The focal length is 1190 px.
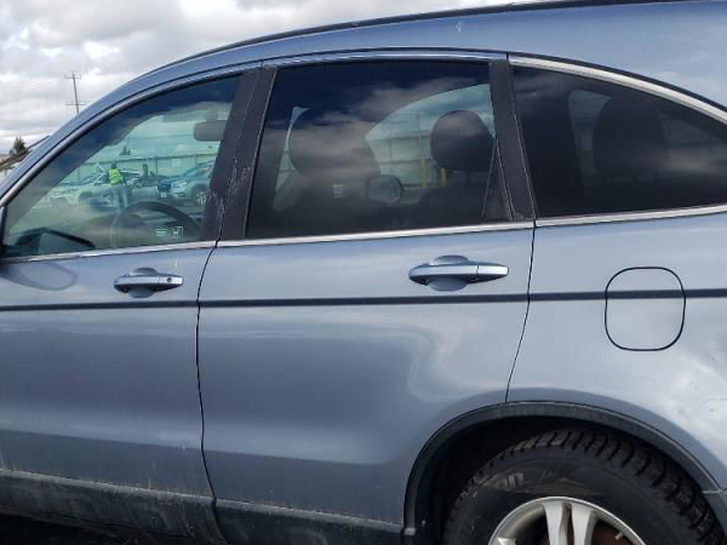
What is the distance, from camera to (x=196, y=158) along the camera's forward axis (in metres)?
3.63

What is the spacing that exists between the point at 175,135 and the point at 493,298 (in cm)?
138

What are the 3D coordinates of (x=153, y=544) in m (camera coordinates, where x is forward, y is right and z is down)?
(4.19, -0.73, 0.96)

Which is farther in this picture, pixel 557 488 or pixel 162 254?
pixel 162 254

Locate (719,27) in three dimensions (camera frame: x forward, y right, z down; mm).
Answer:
(2699, 813, -561)

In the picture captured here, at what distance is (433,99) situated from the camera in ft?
10.3

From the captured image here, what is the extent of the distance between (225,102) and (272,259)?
1.92ft

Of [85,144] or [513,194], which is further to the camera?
[85,144]

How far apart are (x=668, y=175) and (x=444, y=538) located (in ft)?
3.61

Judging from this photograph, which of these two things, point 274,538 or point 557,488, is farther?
point 274,538

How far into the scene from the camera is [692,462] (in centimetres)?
249

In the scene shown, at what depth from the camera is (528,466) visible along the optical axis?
9.03 ft

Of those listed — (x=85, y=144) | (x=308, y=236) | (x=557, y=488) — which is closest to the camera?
(x=557, y=488)

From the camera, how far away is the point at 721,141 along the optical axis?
260 cm

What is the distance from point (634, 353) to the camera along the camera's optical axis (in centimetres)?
258

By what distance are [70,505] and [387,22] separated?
1841 mm

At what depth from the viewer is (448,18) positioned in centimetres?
321

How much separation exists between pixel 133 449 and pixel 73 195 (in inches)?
34.6

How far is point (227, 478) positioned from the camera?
3.41 m

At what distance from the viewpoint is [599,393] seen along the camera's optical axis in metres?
2.60

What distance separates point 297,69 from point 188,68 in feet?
1.48

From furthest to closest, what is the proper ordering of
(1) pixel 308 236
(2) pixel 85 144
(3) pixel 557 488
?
(2) pixel 85 144 > (1) pixel 308 236 > (3) pixel 557 488

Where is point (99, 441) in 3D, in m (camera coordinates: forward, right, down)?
(3.71, -0.81, 0.52)
